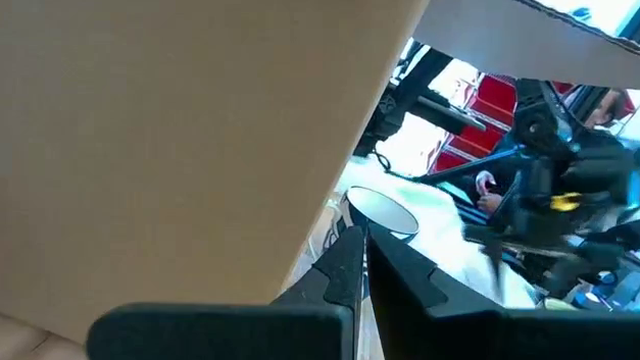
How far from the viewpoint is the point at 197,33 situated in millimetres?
128

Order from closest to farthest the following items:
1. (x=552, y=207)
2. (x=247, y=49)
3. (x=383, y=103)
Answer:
1. (x=247, y=49)
2. (x=552, y=207)
3. (x=383, y=103)

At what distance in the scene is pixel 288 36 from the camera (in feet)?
0.41

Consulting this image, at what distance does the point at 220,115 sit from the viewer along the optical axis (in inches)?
5.50

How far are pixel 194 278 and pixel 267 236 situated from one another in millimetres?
50

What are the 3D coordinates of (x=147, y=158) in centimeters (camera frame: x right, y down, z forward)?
(-7.8, -1.0, 15.0)

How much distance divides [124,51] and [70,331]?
0.17 metres

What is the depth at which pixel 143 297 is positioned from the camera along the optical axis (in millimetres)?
181

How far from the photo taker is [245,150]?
14.5cm

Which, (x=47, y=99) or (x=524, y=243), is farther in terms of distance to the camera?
(x=524, y=243)

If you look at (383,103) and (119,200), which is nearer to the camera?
(119,200)

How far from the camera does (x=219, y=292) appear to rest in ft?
0.57

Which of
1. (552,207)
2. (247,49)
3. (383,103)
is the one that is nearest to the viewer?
(247,49)

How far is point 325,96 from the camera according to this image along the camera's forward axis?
0.440 ft

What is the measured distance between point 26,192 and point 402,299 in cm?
18.9

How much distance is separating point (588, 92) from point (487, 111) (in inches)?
33.46

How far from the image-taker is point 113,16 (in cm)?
12.8

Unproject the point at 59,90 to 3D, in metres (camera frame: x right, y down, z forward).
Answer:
(-0.111, -0.038, 0.141)

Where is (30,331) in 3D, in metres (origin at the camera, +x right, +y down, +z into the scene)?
(-0.175, 0.092, 0.199)

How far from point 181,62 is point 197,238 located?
0.269 ft

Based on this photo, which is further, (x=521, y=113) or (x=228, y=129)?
(x=521, y=113)

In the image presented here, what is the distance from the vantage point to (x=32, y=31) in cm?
13.3
